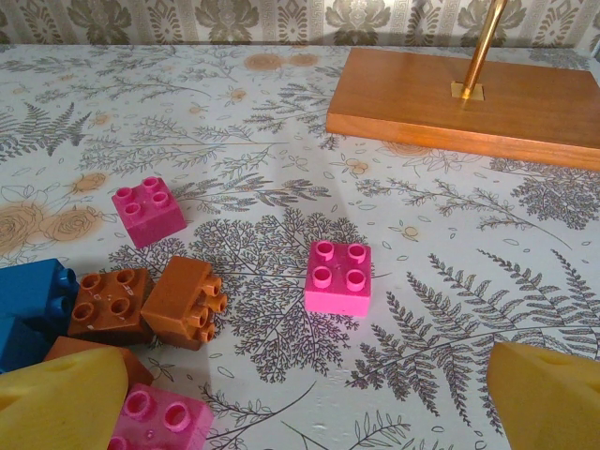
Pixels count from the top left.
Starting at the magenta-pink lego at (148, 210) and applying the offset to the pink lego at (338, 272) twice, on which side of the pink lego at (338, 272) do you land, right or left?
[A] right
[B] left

A

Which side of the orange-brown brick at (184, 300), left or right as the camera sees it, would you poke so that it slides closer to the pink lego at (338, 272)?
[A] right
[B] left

B

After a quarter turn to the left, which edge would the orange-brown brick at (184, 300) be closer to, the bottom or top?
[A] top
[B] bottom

B

